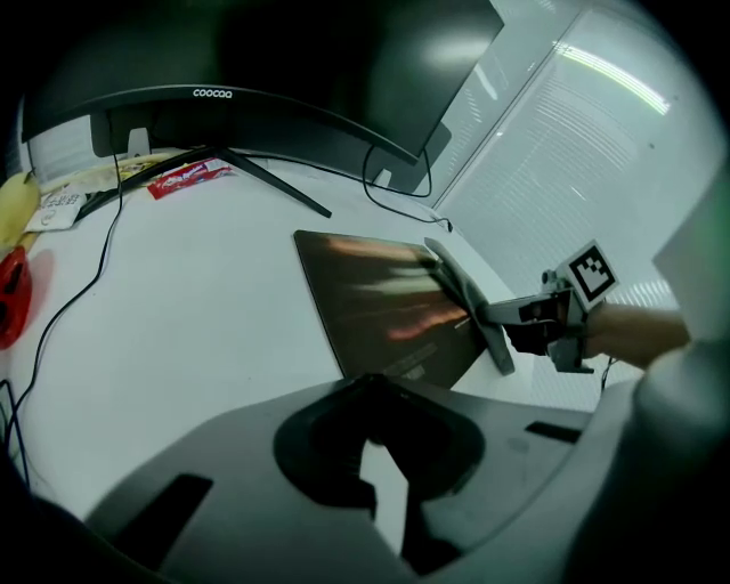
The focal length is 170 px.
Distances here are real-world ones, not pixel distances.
Pixel column 403, row 139 and pixel column 270, row 359 sit about 334 mm from each other.
Pixel column 403, row 139 is at a depth of 221 mm.
The actual distance between pixel column 284, row 157 and pixel column 249, row 181 is close to 161 mm.
